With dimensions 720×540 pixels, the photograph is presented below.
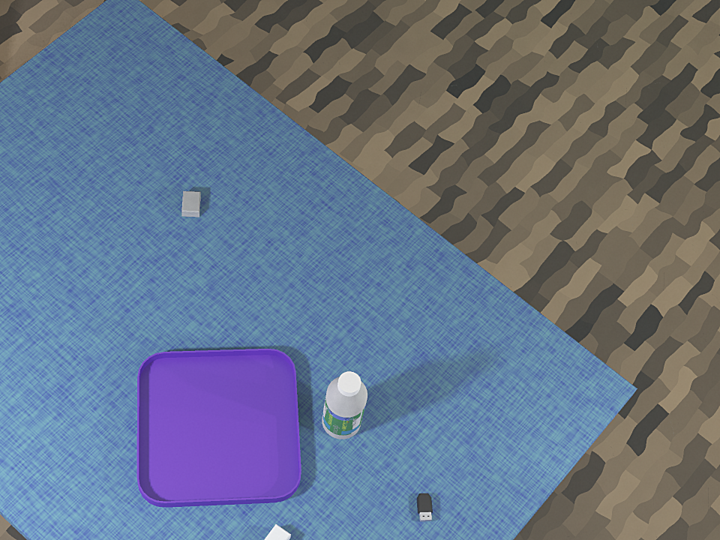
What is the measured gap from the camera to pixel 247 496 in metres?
1.789

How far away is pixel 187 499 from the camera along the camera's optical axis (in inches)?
70.07

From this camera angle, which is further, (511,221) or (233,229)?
(511,221)

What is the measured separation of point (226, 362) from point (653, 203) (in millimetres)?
1520

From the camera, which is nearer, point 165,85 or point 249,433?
point 249,433

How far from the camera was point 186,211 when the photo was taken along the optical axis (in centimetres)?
197.1

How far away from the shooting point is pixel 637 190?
10.157 ft

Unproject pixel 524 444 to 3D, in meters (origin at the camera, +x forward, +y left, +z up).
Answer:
(1.864, -0.233, -0.247)

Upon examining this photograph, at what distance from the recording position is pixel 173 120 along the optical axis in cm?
206.3

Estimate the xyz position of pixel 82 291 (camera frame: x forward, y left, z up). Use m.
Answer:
(1.913, 0.404, -0.031)

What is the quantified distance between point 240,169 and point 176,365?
34.3 centimetres

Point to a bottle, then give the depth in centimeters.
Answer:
(344, 406), 174.9 centimeters

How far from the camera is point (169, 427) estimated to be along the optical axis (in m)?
1.825

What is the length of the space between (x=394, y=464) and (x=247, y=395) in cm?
22.8

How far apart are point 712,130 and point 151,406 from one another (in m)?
1.855

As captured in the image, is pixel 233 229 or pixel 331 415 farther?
pixel 233 229

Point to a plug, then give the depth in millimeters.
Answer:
(424, 506), 1796 millimeters

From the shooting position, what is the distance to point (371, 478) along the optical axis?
1.820 m

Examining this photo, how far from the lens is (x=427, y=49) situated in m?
3.234
